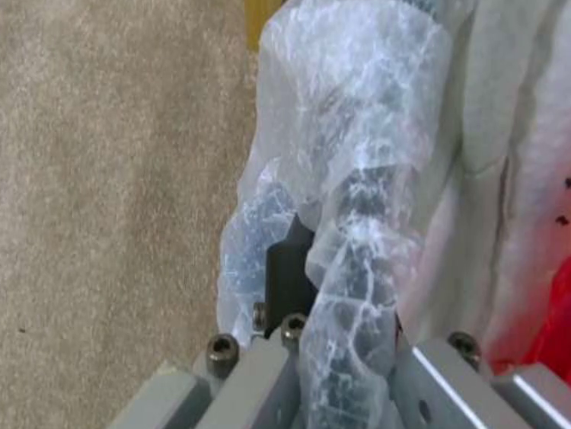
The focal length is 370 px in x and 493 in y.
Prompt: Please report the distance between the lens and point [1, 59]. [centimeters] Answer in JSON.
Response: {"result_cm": 37.6}

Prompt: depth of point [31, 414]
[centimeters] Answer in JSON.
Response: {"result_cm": 32.0}

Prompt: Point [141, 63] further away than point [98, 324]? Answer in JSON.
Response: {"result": true}

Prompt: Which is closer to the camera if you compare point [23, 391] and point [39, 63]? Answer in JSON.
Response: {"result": "point [23, 391]"}

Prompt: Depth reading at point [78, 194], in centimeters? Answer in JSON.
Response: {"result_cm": 35.1}

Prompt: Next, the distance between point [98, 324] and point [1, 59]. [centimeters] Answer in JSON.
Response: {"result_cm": 23.3}

